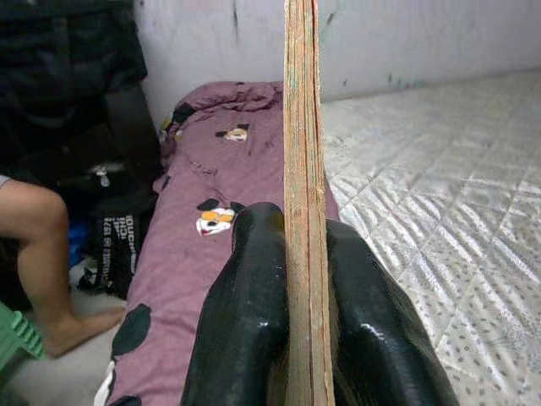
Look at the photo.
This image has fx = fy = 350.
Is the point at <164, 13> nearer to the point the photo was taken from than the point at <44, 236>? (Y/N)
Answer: N.
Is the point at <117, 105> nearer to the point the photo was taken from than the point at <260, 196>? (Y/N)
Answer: N.
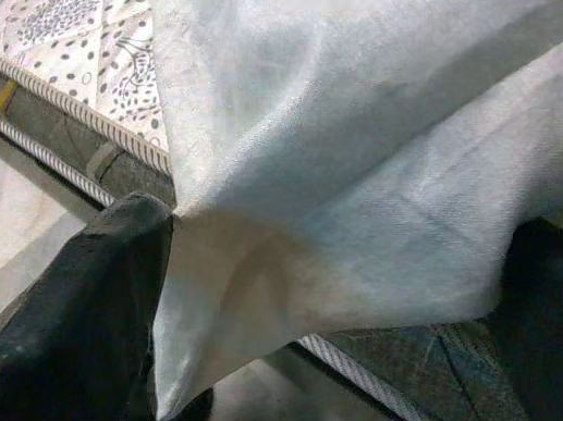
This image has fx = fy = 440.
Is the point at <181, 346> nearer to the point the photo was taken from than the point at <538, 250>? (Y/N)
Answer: N.
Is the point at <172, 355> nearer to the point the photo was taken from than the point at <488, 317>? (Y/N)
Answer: N.
